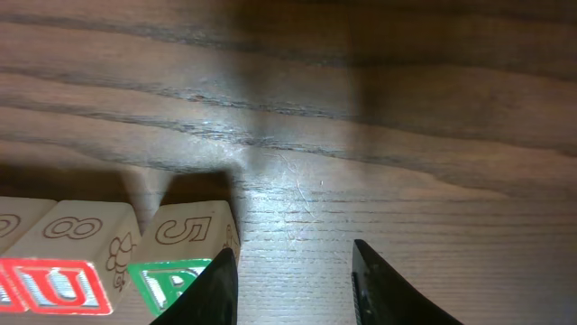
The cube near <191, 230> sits 37 millimeters from the gripper's fingertips.
